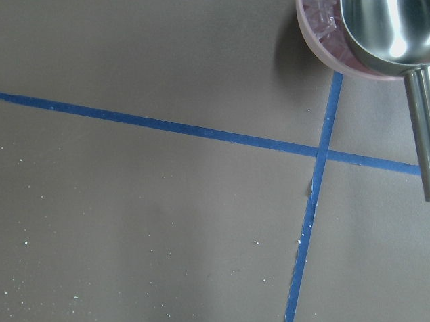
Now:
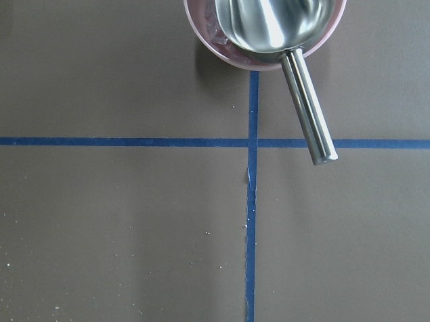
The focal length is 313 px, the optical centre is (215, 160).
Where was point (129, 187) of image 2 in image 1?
[177, 178]
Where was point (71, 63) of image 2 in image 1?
[132, 29]
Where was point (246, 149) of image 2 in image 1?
[314, 159]
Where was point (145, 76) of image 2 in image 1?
[216, 59]
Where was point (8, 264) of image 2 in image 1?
[26, 242]
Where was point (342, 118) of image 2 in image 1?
hidden
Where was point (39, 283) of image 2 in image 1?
[59, 268]
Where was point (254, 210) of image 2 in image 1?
[310, 226]
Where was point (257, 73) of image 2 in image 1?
[341, 78]
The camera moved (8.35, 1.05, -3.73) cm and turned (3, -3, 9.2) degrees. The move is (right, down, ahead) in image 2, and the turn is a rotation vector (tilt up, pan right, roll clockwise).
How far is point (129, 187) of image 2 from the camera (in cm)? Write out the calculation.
In image 1: (177, 178)
Lens distortion: small
Corrected for the turn = (177, 178) rotated by (-3, 3, -9.2) degrees = (198, 199)
Shift in x = 198 - 129 = 69 px
Pixels from centre = 198 - 215 = -17 px
Depth = (focal length · move right - pixels from centre · move ahead) / shift = (313 · 8.35 - (-17) · (-3.73)) / 69 = (2613.55 - 63.41) / 69 = 2550.14 / 69 = 37.0 cm
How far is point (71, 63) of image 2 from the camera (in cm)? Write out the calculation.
In image 1: (132, 29)
Lens distortion: small
Corrected for the turn = (132, 29) rotated by (-3, 3, -9.2) degrees = (133, 62)
Shift in x = 133 - 71 = 62 px
Pixels from centre = 133 - 215 = -82 px
Depth = (focal length · move right - pixels from centre · move ahead) / shift = (313 · 8.35 - (-82) · (-3.73)) / 62 = (2613.55 - 305.86) / 62 = 2307.69 / 62 = 37.2 cm
